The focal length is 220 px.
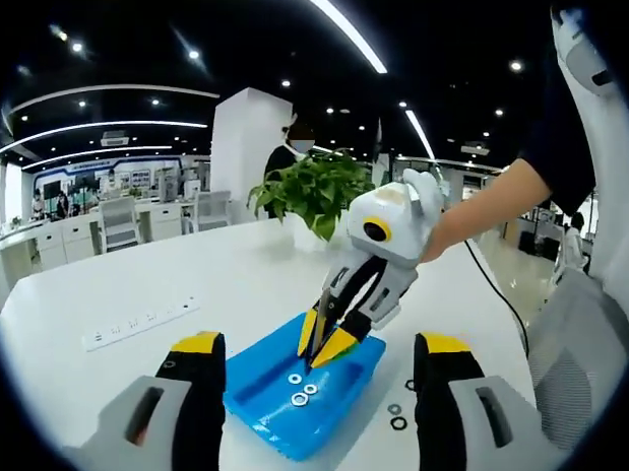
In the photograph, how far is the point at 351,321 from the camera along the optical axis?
0.589ft

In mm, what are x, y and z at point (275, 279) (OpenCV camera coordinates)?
(-92, 104, 495)

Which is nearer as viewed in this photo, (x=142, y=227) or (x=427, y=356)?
(x=427, y=356)

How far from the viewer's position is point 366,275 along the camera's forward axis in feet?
0.712

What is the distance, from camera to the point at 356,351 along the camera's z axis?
0.237 meters

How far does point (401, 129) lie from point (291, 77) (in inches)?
119.00

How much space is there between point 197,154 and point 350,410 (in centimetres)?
694.4

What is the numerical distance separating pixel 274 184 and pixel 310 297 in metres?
0.392

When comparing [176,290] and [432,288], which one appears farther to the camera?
[432,288]

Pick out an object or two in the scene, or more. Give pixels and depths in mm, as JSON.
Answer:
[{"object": "potted plant", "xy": [314, 193], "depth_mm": 608}, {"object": "container", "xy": [272, 411], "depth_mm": 164}, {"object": "white power strip", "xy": [142, 322], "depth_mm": 265}]

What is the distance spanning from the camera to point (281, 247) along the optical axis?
75.8 cm

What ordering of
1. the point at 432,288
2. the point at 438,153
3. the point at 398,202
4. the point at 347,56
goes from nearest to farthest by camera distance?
the point at 398,202 < the point at 432,288 < the point at 347,56 < the point at 438,153

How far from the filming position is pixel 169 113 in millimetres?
3324

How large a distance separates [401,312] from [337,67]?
11.599 ft

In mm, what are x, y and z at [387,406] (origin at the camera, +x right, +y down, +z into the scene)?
(80, 189, 170)

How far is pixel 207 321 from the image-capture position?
0.313 m

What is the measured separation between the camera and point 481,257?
2.221 feet

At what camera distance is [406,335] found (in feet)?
0.965
